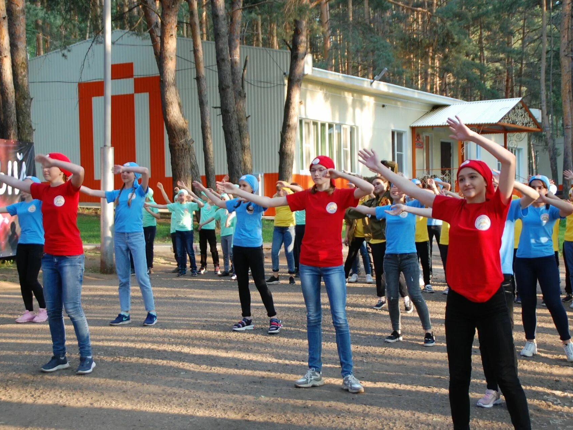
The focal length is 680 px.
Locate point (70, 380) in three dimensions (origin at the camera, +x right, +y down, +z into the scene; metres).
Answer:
(-2.01, 1.54, 6.39)

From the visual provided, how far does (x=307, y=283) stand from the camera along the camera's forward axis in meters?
6.22

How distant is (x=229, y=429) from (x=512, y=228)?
3.41 metres

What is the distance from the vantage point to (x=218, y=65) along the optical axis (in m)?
21.4

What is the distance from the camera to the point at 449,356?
14.9 ft

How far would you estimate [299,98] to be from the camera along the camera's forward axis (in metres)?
26.1

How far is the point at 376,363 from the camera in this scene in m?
7.10

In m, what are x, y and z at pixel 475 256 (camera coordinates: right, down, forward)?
(1.23, 0.27, 4.40)

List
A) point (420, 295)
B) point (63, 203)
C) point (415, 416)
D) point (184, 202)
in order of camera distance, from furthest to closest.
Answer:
point (184, 202)
point (420, 295)
point (63, 203)
point (415, 416)

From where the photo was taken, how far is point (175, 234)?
47.5 ft

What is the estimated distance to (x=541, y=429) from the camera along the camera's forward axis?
513 centimetres

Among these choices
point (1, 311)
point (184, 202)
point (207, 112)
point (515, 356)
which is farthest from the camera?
point (207, 112)

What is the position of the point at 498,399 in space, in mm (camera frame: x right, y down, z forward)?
(1790, 1552, 5718)

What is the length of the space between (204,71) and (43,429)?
20.4 metres

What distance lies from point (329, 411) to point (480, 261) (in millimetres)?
1918

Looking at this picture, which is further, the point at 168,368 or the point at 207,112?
the point at 207,112

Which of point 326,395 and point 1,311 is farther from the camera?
point 1,311

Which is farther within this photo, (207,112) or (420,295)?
(207,112)

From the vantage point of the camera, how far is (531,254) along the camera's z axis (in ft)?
23.5

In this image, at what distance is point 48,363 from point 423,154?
29.1 metres

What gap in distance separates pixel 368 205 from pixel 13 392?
5.78 metres

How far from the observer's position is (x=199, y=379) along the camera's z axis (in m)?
6.41

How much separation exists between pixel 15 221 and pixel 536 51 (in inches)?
1809
